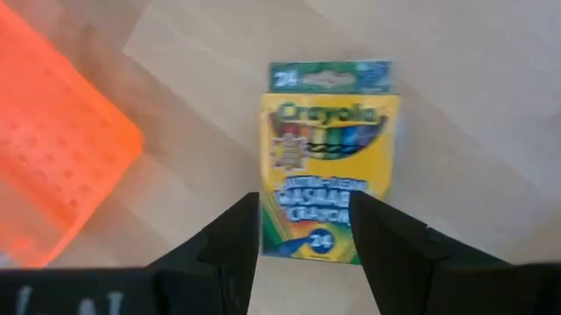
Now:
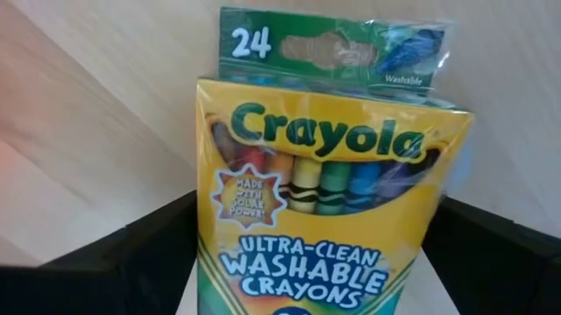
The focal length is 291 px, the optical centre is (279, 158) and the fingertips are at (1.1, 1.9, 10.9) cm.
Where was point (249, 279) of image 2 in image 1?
[292, 208]
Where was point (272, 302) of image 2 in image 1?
[307, 225]
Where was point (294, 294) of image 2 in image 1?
[319, 218]
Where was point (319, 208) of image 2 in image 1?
[327, 155]
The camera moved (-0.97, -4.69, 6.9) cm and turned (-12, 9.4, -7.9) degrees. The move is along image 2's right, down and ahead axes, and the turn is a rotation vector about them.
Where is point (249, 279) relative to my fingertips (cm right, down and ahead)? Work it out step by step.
Same point in image 1: (292, 208)
Lens distortion: small
Corrected for the turn = (292, 208) rotated by (12, -9.4, 7.9) degrees = (241, 145)
Disparity in y = 145 − 279 = -134 px
Pixels from centre = 145 − 158 = -13 px
Depth = (focal length × move down − pixels from centre × move ahead) / disparity = (291 × (-4.69) − (-13) × 6.9) / (-134) = (-1364.79 − (-89.7)) / (-134) = -1275.09 / (-134) = 9.5 cm
Right of the camera = (x − centre x) × depth / focal length = (249 − 279) × 9.5 / 291 = -1.0 cm
Down from the camera = (y − centre y) × depth / focal length = (279 − 158) × 9.5 / 291 = 4.0 cm
From the fingertips = (right, down, depth) − fingertips = (-1.0, 4.0, 9.5) − (1.1, 1.9, 10.9) = (-2.1, 2.1, -1.4) cm
Between the fingers? maybe
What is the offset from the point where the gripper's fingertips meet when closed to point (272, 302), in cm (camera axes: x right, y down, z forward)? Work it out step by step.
Same point in image 1: (307, 225)
Lens distortion: small
Corrected for the turn = (307, 225) rotated by (12, -9.4, 7.9) degrees = (254, 163)
Disparity in y = 163 − 302 = -139 px
Pixels from centre = 163 − 158 = 5 px
Depth = (focal length × move down − pixels from centre × move ahead) / disparity = (291 × (-4.69) − 5 × 6.9) / (-139) = (-1364.79 − 34.5) / (-139) = -1399.29 / (-139) = 10.1 cm
Right of the camera = (x − centre x) × depth / focal length = (272 − 279) × 10.1 / 291 = -0.2 cm
Down from the camera = (y − centre y) × depth / focal length = (302 − 158) × 10.1 / 291 = 5.0 cm
From the fingertips = (right, down, depth) − fingertips = (-0.2, 5.0, 10.1) − (1.1, 1.9, 10.9) = (-1.3, 3.1, -0.8) cm
Between the fingers? no
